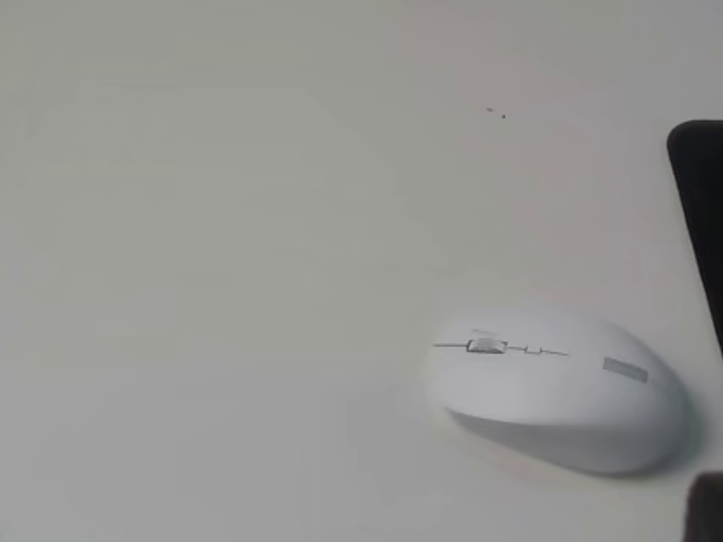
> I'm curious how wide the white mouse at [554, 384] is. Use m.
That'd be about 0.060 m.
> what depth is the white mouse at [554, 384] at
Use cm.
It's about 41.2 cm away.
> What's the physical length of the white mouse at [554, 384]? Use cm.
About 10.2 cm.
